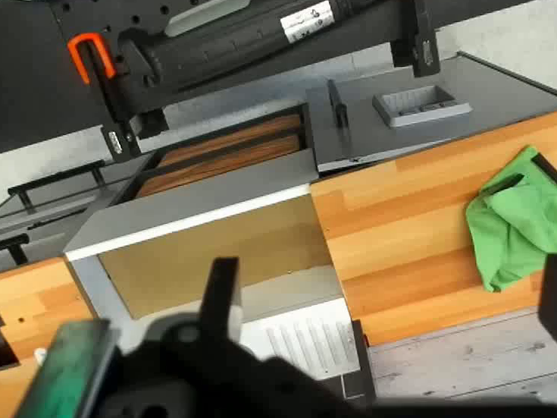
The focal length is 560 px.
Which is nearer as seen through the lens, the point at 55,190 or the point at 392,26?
the point at 392,26

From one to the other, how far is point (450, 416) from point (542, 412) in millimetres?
16

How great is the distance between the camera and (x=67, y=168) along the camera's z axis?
4.372ft

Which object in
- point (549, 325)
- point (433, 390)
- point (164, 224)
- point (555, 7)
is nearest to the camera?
point (549, 325)

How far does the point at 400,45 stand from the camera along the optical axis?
0.524 m

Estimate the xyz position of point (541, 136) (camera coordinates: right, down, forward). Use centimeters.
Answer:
(30.9, -8.6, 64.3)

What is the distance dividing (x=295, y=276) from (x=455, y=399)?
29.7cm

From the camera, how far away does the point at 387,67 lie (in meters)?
1.200

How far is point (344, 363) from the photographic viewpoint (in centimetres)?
77.9

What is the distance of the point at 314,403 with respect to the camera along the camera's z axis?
0.086 m

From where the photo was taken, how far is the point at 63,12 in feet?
1.596

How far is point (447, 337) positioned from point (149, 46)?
1.726 feet

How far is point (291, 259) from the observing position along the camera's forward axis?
820 millimetres

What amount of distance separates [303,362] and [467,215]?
0.306 metres

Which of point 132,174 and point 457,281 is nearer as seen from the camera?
point 457,281

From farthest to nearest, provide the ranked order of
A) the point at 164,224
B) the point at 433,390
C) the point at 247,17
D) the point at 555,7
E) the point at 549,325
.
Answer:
the point at 555,7 → the point at 164,224 → the point at 433,390 → the point at 247,17 → the point at 549,325

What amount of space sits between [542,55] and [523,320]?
70.7 centimetres

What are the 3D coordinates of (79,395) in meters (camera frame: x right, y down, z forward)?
(-0.034, 0.032, 0.095)

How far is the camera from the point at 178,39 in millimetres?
448

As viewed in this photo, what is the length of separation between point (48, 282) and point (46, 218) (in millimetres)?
280

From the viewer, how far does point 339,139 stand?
784 millimetres

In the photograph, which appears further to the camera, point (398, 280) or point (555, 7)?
point (555, 7)

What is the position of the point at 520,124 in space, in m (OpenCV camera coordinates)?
(0.283, -0.099, 0.642)
